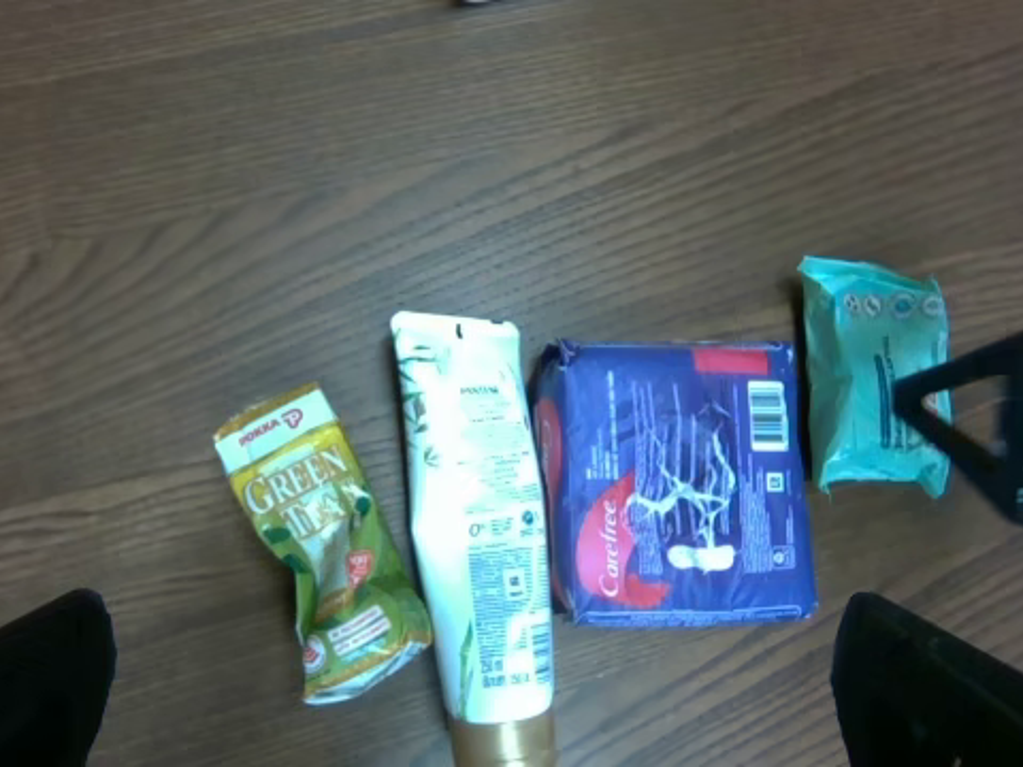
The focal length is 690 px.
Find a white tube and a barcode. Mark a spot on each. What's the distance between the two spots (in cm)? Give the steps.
White tube: pixel (476, 497), depth: about 31.8 cm
Barcode: pixel (766, 390), depth: about 32.1 cm
Offset in the image plane: about 14.3 cm
Depth offset = 32.1 - 31.8 = 0.3 cm
Total distance = sqrt(offset in the image plane^2 + depth offset^2) = sqrt(14.3^2 + 0.3^2) = 14.3 cm
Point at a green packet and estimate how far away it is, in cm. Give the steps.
Location: (297, 478)
Edge pixels: (274, 399), (375, 682)
Apparent span = sqrt((375 - 274)^2 + (682 - 399)^2) = 300 px
True span: about 12.9 cm
Distance = focal length * true span / apparent span = 690 * 12.9 / 300 = 29.7 cm
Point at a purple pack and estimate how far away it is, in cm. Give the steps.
Location: (666, 416)
Edge pixels: (660, 345), (685, 625)
Apparent span = sqrt((685 - 660)^2 + (625 - 345)^2) = 281 px
True span: about 12.6 cm
Distance = focal length * true span / apparent span = 690 * 12.6 / 281 = 30.9 cm
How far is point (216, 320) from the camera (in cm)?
35.2
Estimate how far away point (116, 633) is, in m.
0.325
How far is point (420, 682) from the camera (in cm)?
33.9
